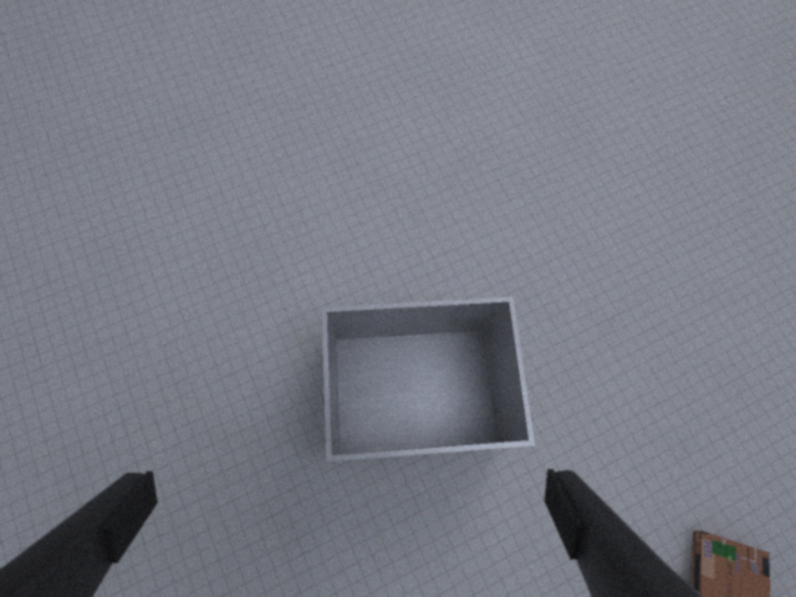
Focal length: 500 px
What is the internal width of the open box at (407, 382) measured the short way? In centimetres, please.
7.9
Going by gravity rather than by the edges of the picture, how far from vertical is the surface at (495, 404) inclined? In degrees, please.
2
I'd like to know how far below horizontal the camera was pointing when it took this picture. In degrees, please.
73
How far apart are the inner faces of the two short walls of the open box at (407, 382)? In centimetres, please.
10.7
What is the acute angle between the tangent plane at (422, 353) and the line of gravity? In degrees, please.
90
